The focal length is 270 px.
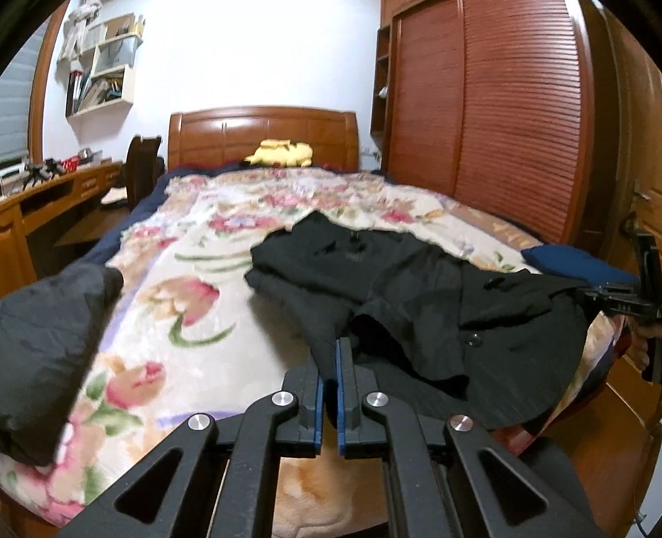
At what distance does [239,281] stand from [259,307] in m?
0.079

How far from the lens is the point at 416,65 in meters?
1.102

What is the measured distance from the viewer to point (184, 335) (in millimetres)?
274

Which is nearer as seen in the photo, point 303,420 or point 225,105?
point 303,420

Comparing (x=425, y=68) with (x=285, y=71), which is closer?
(x=425, y=68)

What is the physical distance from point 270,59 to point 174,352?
69.65 inches

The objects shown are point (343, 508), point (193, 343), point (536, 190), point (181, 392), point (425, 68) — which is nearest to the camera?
point (343, 508)

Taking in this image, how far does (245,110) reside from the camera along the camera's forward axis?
4.554 feet

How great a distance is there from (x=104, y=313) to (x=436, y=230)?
0.750 m

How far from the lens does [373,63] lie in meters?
1.467

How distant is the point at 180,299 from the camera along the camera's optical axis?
336 mm

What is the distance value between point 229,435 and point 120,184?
167.6 centimetres

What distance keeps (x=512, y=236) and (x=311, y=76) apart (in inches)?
60.27

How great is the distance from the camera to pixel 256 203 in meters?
0.855

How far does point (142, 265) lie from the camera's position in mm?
419

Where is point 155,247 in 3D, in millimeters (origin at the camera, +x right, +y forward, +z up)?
(-370, 487, 48)

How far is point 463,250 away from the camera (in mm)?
577

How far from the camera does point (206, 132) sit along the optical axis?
1.340 m

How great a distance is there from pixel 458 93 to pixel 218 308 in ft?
4.067

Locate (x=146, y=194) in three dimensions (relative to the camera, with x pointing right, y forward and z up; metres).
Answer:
(-0.835, 0.997, 0.349)

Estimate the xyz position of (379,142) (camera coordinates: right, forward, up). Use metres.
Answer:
(0.323, 1.681, 0.854)

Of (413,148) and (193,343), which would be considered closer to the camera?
(193,343)

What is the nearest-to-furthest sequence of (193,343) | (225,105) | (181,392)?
1. (181,392)
2. (193,343)
3. (225,105)
